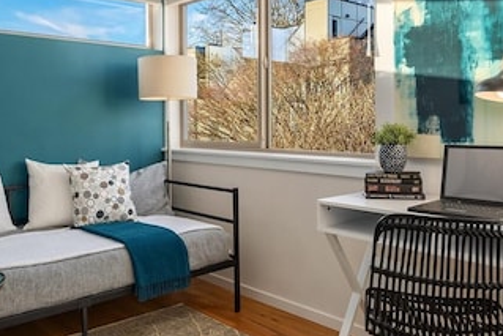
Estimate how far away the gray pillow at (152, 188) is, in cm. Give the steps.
Opposite edges: (150, 165), (150, 215)
Physical size ≈ 35.4 cm
Size in the image = 215 - 165 = 50 px
Focal length ≈ 520 px
Distance = focal length · physical size / size in the image = 520 · 35.4 / 50 = 368.2 cm
